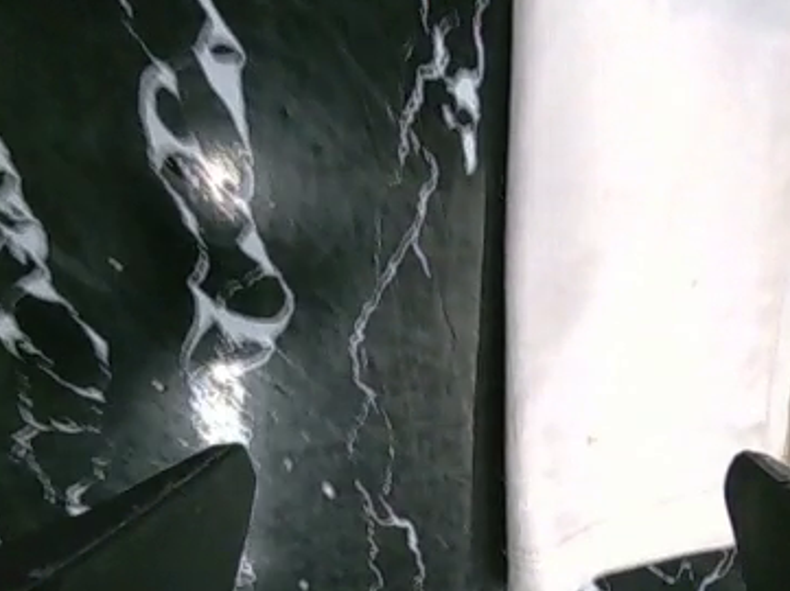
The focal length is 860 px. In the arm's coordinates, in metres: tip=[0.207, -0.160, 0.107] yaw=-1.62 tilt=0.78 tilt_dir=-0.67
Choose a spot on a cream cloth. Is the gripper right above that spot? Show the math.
Cream cloth: pixel (782, 47)
Spot straight below the gripper: (306, 352)
Offset right in the image ~ 0.164 m
Offset up in the image ~ 0.090 m
Image right, in the arm's axes = (cos(yaw), sin(yaw)) = (cos(-1.62), sin(-1.62)) = (-0.049, -0.999)
Image up, in the arm's axes = (-sin(yaw), cos(yaw)) = (0.999, -0.049)
Move = offset right * image right + offset up * image up = 0.164 * (-0.049, -0.999) + 0.090 * (0.999, -0.049) = (0.082, -0.168) m
Target = tip + move = (0.207, -0.160) + (0.082, -0.168) = (0.289, -0.328) m
Distance to move = sqrt(0.082**2 + (-0.168)**2) = 0.187 m
Lined up (within 0.02 m)? 0.187 >= 0.02, so no
